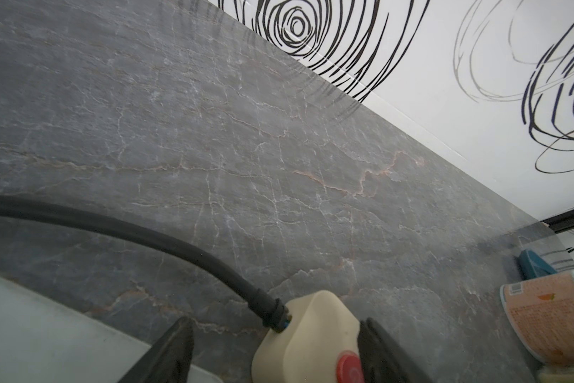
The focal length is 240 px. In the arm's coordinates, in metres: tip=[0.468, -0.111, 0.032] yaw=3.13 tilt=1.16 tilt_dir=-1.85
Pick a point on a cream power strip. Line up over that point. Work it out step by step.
Cream power strip: pixel (303, 347)
Where the gripper would land: (246, 334)
Error right in the picture ≈ 0.013 m
Error up in the picture ≈ -0.007 m
Picture right, in the arm's axes = (cos(yaw), sin(yaw)) = (cos(3.13), sin(3.13)) = (-1.000, 0.012)
Picture up, in the arm's axes = (-sin(yaw), cos(yaw)) = (-0.012, -1.000)
Move = error right * picture right + error up * picture up = 0.013 * (-1.000, 0.012) + (-0.007) * (-0.012, -1.000) = (-0.013, 0.007) m
New position = tip + move = (0.468, -0.111) + (-0.013, 0.007) = (0.455, -0.104) m
Distance to move = sqrt((-0.013)^2 + 0.007^2) = 0.015 m
Lined up before the move (within 0.02 m)? 0.015 < 0.02, so yes
